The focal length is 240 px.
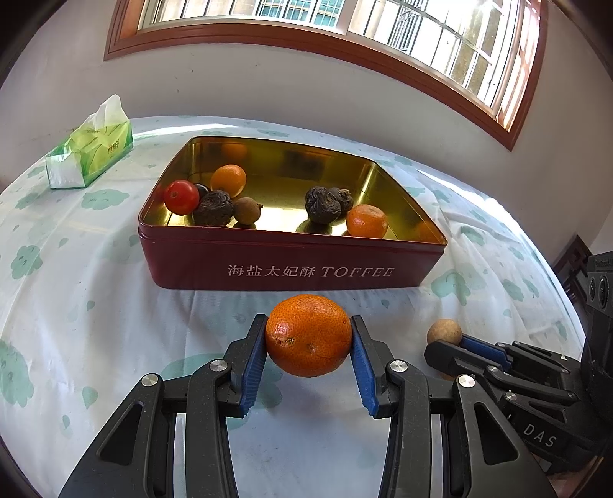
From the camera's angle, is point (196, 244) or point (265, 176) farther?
point (265, 176)

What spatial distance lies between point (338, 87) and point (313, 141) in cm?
25.4

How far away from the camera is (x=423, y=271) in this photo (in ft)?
0.616

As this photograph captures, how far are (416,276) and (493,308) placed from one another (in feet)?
0.405

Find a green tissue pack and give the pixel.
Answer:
(92,153)

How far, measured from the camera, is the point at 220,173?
8.14 inches

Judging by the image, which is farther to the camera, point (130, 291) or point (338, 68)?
point (338, 68)

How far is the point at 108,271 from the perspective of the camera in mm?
129

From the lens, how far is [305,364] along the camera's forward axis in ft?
0.318

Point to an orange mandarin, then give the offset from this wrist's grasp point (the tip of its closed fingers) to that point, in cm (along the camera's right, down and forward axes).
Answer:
(308,335), offset (0.1, -0.2, -3.3)

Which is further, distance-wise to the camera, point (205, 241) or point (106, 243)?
point (106, 243)

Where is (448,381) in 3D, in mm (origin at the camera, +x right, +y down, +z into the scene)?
(53, 47, 70)

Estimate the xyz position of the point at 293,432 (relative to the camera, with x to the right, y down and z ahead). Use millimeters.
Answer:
(-8, 89, 97)

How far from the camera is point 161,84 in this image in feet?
1.478

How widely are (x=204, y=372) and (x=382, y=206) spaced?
26.9 centimetres

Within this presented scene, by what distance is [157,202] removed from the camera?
143 millimetres

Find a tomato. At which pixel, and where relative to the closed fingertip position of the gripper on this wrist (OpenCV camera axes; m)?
(181, 196), offset (-0.098, -0.084, 0.030)

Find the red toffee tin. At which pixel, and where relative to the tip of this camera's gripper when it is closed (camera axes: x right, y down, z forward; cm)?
(291, 264), offset (-1.0, -3.1, 1.6)

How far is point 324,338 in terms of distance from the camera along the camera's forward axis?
0.323 ft

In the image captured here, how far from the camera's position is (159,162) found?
261mm

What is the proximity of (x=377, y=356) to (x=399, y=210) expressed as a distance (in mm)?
200
